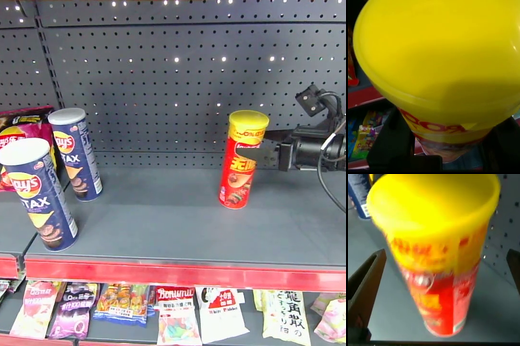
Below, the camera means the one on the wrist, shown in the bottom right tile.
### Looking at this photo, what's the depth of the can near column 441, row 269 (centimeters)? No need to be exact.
9 cm

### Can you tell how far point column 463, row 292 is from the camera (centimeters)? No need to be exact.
13 cm

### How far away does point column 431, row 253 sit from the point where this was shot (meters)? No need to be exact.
0.08 m

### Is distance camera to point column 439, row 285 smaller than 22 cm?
yes

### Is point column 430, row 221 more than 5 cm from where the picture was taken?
yes

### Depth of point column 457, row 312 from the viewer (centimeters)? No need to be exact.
16 cm

